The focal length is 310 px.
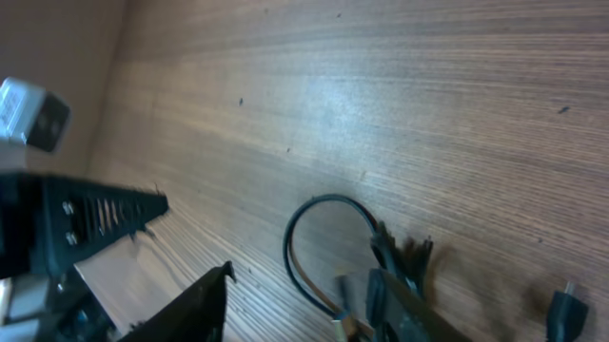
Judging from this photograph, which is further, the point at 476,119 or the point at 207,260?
the point at 207,260

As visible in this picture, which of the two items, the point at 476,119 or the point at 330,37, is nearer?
the point at 476,119

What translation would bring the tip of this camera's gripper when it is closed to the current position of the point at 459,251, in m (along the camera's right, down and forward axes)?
(0.130, 0.032, 0.158)

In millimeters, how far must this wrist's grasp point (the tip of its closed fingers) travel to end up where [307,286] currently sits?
259

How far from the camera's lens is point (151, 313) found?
20.38 inches

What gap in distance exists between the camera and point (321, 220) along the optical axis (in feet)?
1.10

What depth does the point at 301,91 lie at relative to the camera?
1.227ft

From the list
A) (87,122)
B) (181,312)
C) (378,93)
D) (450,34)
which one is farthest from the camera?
(87,122)

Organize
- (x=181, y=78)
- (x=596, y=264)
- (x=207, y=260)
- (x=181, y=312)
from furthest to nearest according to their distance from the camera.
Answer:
(x=181, y=78), (x=207, y=260), (x=596, y=264), (x=181, y=312)

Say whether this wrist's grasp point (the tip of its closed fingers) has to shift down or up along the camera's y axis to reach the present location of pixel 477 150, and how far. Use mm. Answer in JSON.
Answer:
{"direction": "up", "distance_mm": 51}

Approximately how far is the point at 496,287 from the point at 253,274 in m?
0.26

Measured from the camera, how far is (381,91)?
1.018 ft

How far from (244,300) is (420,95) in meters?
0.32

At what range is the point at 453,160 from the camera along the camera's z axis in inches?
10.35

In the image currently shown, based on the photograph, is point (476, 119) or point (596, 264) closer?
point (596, 264)

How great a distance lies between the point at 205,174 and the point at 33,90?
27.2 cm

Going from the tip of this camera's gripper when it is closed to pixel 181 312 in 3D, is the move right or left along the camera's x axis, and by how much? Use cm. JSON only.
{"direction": "left", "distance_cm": 2.5}

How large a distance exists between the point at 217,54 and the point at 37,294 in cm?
227.3

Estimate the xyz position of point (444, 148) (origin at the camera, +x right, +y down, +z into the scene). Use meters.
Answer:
(0.125, -0.019, 0.268)

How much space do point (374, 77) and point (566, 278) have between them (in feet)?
0.75

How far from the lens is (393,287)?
79 mm

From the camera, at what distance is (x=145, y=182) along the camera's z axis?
581 millimetres

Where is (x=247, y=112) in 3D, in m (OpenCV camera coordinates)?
(-0.074, -0.080, 0.427)

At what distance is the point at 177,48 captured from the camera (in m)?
0.56

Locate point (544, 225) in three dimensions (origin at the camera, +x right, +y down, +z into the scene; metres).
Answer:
(0.176, 0.040, 0.221)

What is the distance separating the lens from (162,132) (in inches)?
22.15

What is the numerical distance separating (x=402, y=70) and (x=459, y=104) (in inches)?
2.55
